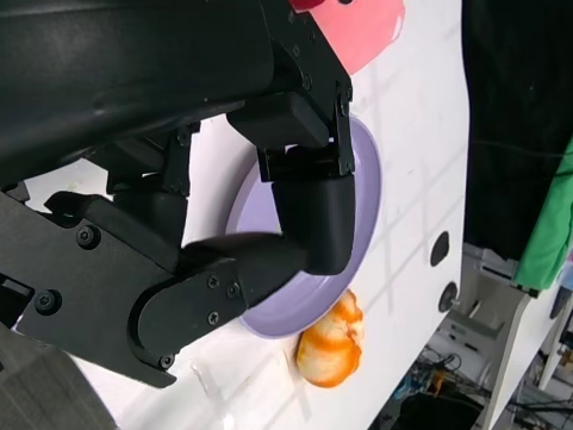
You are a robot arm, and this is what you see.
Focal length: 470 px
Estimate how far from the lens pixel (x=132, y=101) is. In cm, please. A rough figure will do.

7

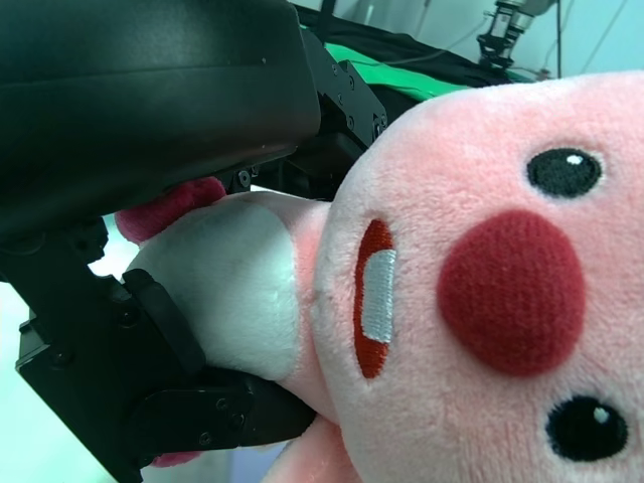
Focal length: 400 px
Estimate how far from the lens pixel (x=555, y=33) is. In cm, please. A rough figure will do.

166

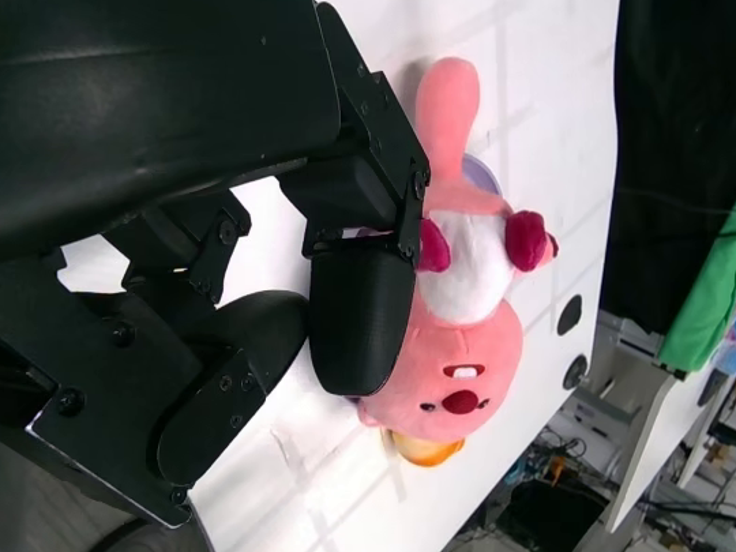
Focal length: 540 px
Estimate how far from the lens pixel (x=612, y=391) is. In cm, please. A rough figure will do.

388

